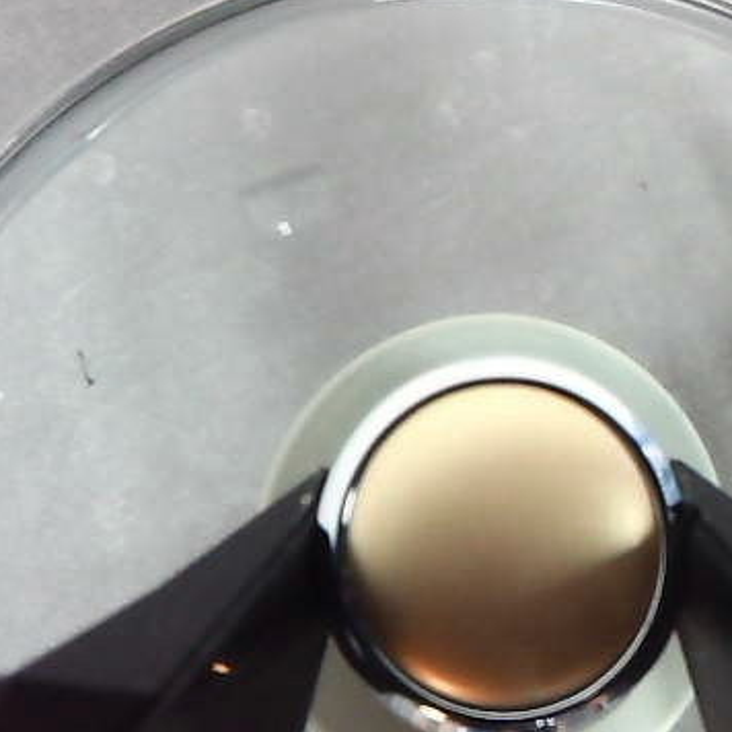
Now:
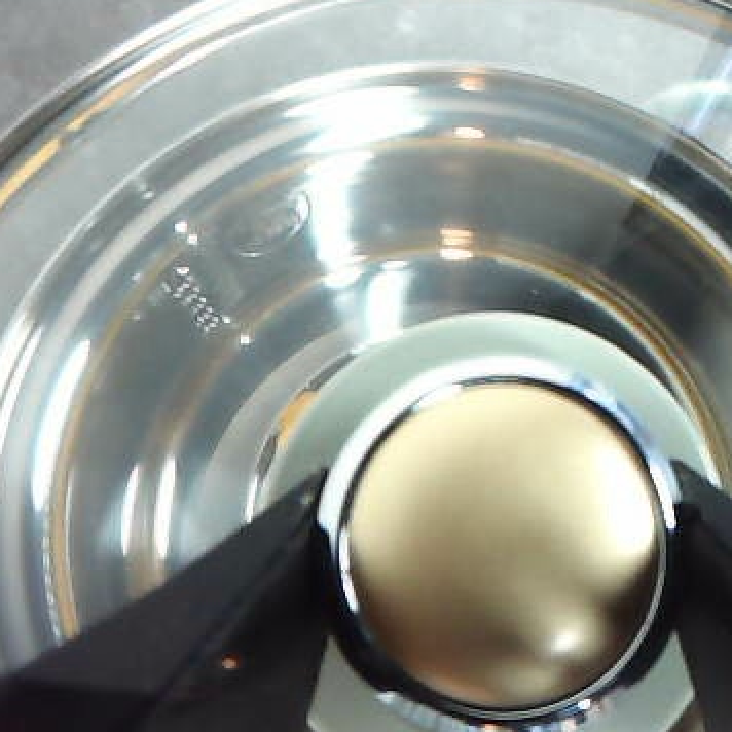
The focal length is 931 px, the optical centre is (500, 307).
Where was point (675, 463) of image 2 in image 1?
moved
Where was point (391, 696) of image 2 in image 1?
moved
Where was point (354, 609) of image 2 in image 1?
moved
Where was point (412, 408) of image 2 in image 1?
moved
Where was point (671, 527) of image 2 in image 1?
moved
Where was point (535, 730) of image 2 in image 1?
moved
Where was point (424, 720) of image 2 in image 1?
moved
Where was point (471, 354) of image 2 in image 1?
moved
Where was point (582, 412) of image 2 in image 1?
moved
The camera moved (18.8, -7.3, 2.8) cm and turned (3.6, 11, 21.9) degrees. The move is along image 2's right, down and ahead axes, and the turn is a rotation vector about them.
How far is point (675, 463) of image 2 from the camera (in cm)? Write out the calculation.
In image 1: it moved, so can't triangulate
Depth ≈ 12.5 cm
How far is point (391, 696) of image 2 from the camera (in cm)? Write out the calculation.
In image 1: it moved, so can't triangulate
Depth ≈ 10.3 cm
